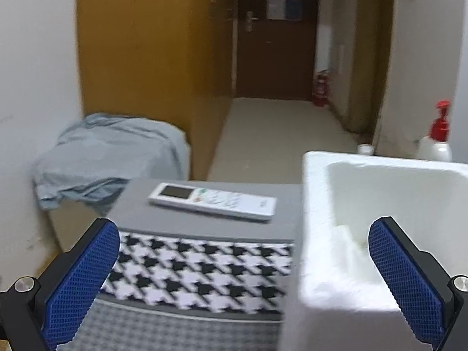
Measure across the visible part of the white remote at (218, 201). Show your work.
Real size ≈ 19.2 cm
Edge pixels: (152, 192), (274, 210)
Size in the image = √((274 - 152)² + (210 - 192)²) = 123 px
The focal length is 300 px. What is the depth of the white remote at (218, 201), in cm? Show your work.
Depth = focal length × real size / size in the image = 300 × 19.2 / 123 = 46.8 cm
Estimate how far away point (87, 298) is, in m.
0.076
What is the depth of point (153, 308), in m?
0.271
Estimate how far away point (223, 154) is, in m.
2.375
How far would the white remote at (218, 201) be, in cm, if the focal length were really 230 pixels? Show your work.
Depth = focal length × real size / size in the image = 230 × 19.2 / 123 = 35.9 cm
